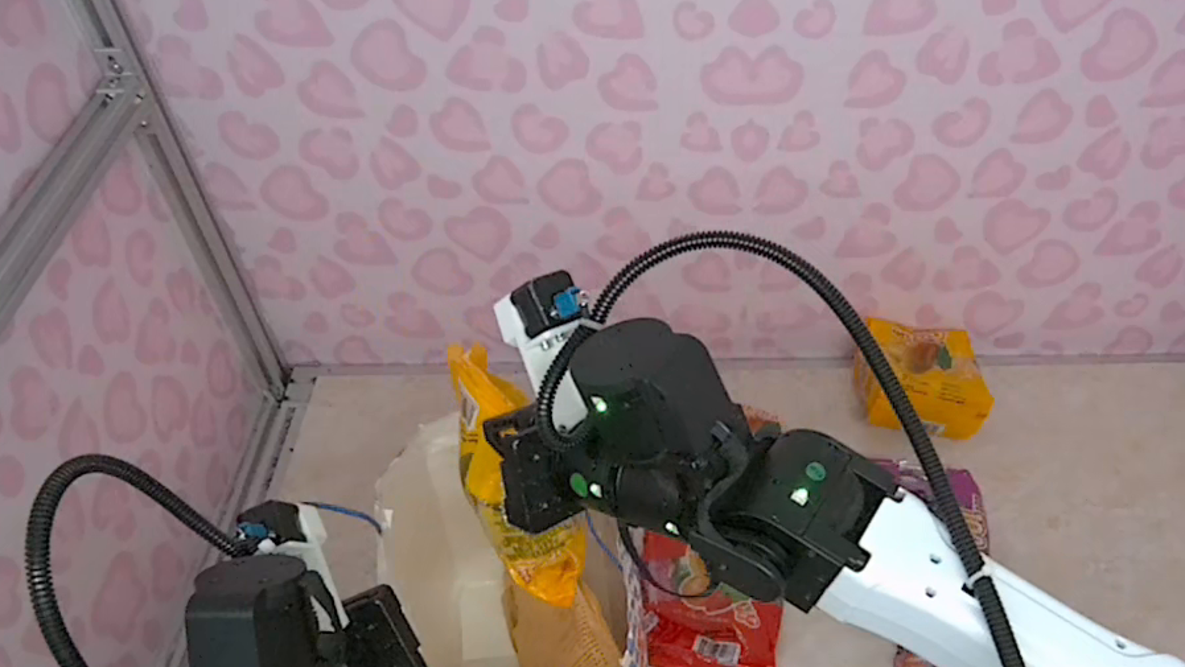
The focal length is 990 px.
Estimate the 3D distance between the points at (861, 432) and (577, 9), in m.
0.55
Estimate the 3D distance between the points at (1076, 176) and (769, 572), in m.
0.78
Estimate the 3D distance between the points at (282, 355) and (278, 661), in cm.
80.0
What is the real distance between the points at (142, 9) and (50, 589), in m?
0.68
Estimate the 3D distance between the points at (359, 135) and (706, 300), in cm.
42.2
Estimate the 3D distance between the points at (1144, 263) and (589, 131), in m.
0.66
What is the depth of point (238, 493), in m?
1.17
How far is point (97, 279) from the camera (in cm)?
93.2
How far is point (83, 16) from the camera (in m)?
0.88
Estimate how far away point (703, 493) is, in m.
0.50
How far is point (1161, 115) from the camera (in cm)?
102.3
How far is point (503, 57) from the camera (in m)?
0.96
